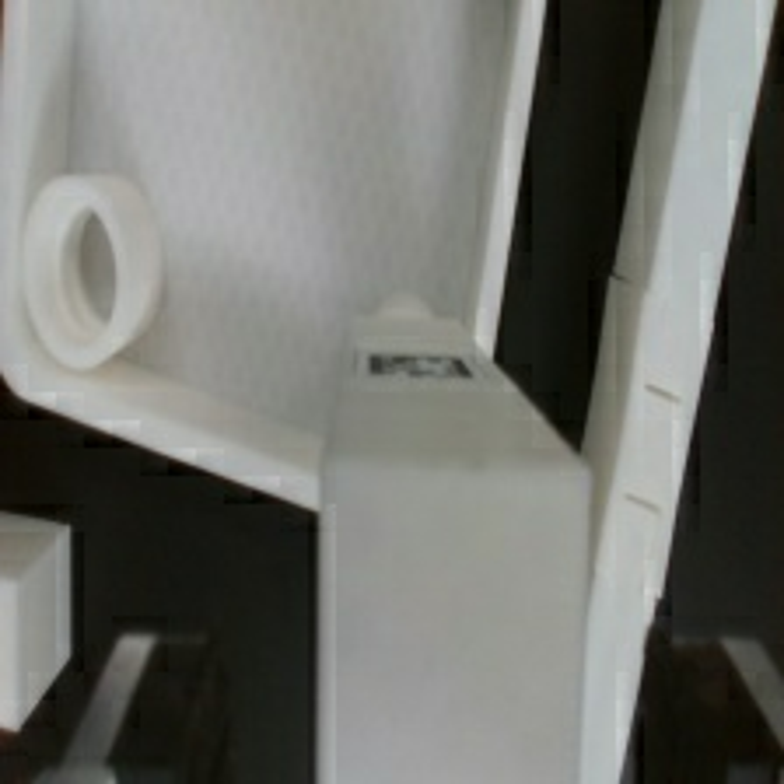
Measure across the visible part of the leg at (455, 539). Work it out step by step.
Actual span ~ 3.0 cm
Endpoints: (322, 538), (585, 541)
Span in the image = sqrt((585 - 322)**2 + (541 - 538)**2) = 263 px
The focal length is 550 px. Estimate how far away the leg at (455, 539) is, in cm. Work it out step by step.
Distance from the camera = focal length * actual span / span in the image = 550 * 3.0 / 263 = 6.3 cm
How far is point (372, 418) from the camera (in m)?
0.08
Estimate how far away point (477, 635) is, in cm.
6.5
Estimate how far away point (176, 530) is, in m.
0.21
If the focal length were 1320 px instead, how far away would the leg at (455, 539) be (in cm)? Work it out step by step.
Distance from the camera = focal length * actual span / span in the image = 1320 * 3.0 / 263 = 15.1 cm
